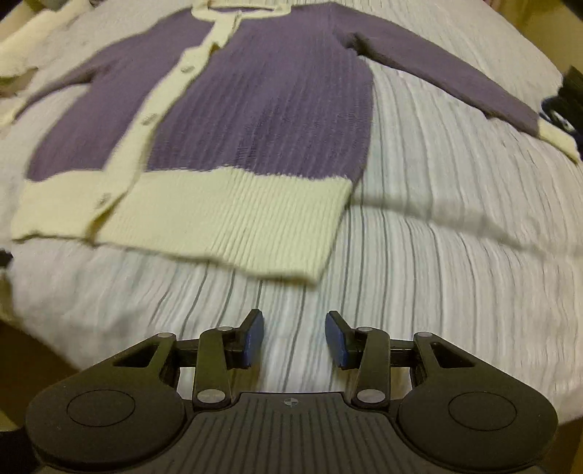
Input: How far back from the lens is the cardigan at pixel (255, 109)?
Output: 221 millimeters
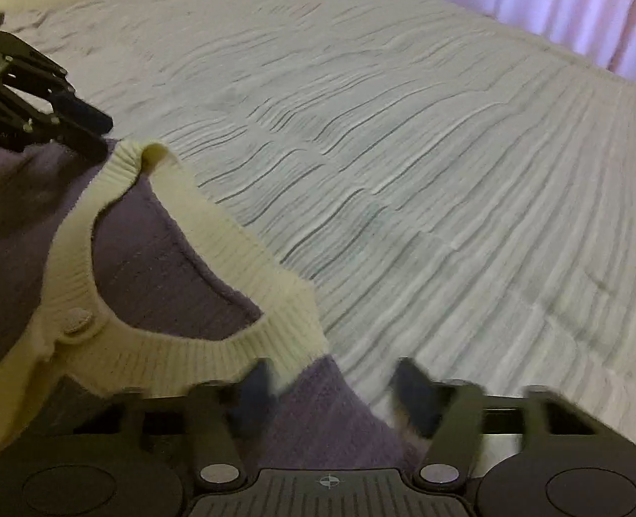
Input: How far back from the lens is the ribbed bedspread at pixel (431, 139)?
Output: 285 millimeters
